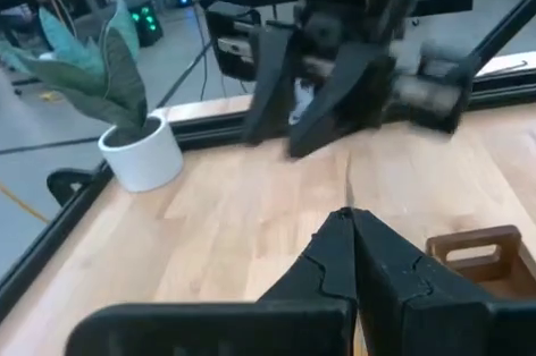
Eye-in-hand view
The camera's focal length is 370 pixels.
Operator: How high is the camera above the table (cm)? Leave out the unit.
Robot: 28.8
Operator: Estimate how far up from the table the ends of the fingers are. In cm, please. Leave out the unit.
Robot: 21.0
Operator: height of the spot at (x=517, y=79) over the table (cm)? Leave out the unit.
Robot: 1.7
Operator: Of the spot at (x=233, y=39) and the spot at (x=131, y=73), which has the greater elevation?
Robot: spot at (x=233, y=39)
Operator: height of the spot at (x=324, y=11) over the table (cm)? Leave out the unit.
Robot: 23.0
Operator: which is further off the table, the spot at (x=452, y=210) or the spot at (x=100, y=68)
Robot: spot at (x=100, y=68)
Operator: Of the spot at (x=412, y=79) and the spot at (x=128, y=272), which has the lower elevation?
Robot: spot at (x=128, y=272)
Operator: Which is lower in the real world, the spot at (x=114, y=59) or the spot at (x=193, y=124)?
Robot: spot at (x=193, y=124)
